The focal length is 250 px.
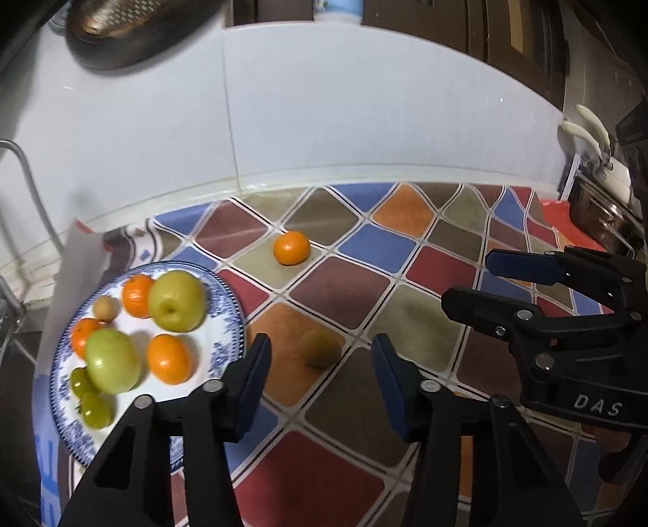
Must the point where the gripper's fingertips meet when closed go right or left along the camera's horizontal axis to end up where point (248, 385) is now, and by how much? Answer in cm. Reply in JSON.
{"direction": "left", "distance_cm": 2.6}

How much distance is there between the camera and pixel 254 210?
0.272 meters

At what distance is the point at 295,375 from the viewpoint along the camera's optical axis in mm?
158

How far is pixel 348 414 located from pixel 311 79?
1.011ft

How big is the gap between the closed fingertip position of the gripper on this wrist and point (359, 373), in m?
0.050

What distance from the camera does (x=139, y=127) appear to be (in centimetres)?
19.0

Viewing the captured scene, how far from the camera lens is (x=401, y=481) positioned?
0.102m

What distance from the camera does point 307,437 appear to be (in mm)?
127

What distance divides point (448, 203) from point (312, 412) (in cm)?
31.2

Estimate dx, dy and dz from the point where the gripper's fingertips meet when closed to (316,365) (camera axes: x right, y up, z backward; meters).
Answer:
(-0.003, -0.026, -0.030)

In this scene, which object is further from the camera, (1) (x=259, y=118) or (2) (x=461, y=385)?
(1) (x=259, y=118)

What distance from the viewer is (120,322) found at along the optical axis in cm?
18.1

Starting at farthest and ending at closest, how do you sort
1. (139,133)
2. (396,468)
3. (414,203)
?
(414,203), (139,133), (396,468)

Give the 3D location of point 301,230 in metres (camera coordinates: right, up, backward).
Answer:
(-0.022, 0.051, -0.281)

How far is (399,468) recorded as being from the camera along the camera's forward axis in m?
0.109

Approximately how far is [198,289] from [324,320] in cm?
10.1

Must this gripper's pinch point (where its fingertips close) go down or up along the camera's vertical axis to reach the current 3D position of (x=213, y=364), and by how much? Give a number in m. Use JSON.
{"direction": "down", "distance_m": 0.027}

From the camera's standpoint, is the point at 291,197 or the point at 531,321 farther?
the point at 291,197

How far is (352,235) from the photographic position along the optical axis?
10.96 inches

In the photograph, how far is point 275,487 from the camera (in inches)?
4.01

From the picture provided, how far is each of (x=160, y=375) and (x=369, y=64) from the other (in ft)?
1.158

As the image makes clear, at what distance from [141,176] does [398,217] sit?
330mm

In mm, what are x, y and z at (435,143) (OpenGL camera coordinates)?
(160, 185, -287)

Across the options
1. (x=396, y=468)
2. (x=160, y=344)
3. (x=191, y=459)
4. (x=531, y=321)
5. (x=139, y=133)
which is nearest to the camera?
(x=191, y=459)

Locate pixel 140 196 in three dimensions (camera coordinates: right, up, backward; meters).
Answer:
(-0.230, 0.101, -0.245)

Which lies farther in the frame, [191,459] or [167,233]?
[167,233]

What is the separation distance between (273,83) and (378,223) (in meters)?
0.208
